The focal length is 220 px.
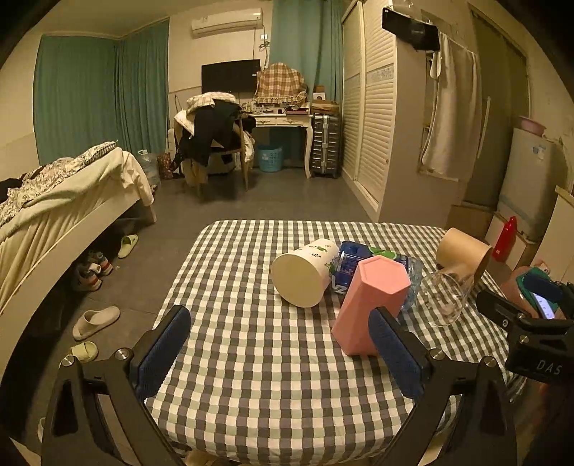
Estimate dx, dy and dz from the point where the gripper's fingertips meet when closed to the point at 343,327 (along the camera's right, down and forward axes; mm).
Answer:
(65, 48, 76)

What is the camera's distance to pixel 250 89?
2130mm

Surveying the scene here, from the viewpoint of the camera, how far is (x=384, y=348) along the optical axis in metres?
0.083

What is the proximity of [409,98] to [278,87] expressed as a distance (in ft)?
5.459

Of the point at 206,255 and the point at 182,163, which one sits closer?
the point at 206,255

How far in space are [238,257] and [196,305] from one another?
11.0 centimetres

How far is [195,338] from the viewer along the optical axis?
21.8 cm

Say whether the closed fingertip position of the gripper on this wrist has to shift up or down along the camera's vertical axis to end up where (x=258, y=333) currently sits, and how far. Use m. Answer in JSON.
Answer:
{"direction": "down", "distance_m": 0.064}

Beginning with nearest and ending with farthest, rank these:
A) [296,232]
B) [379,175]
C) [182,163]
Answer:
[296,232] < [379,175] < [182,163]

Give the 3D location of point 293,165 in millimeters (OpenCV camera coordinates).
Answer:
(176, -996, 2603)

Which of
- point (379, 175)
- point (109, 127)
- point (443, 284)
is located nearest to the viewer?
point (443, 284)

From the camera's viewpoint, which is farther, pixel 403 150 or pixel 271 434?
pixel 403 150

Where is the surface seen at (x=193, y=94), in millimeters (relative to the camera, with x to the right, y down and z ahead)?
(-1108, -1953, 2204)

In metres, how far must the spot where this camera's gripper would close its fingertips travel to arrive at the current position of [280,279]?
0.135

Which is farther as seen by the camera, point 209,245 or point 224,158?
point 224,158

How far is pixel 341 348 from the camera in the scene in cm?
21.5

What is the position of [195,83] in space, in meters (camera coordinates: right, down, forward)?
(-1.078, -2.082, 2.115)

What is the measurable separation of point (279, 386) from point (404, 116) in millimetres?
1366

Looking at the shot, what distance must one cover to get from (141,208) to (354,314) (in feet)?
5.606

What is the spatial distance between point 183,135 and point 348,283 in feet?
5.916

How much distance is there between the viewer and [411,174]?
3.753 ft

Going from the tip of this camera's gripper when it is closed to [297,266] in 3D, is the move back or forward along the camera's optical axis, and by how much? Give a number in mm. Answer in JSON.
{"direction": "forward", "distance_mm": 112}

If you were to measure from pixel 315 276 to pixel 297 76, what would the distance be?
2.641 meters

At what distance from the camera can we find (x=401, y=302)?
168mm

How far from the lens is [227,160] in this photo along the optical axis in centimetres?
225.5

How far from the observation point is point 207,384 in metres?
0.176

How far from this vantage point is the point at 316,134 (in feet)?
6.810
